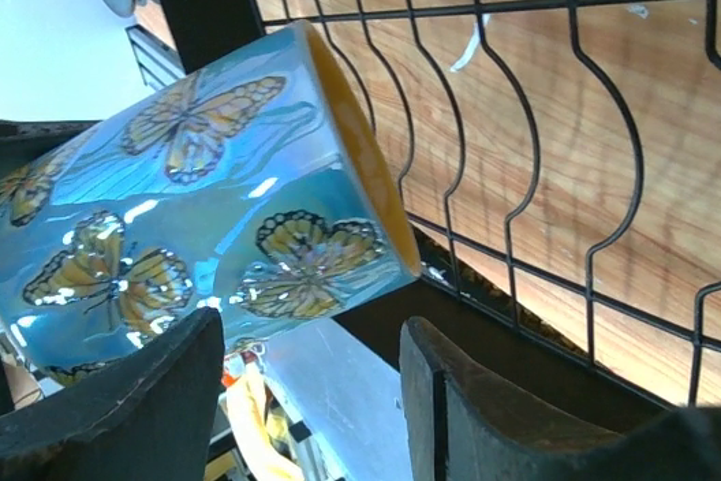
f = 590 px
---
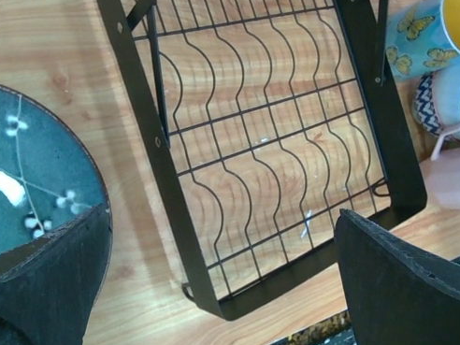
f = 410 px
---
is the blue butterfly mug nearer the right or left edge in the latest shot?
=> right
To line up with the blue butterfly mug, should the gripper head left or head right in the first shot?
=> left
